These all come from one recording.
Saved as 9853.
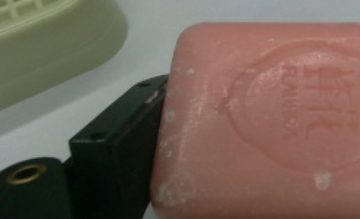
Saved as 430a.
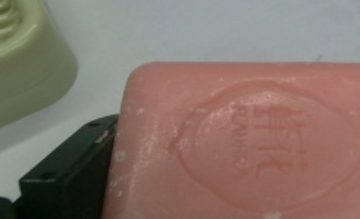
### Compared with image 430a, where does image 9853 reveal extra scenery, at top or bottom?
bottom

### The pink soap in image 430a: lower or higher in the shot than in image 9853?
lower

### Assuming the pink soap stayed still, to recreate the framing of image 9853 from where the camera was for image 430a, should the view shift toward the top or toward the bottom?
toward the bottom

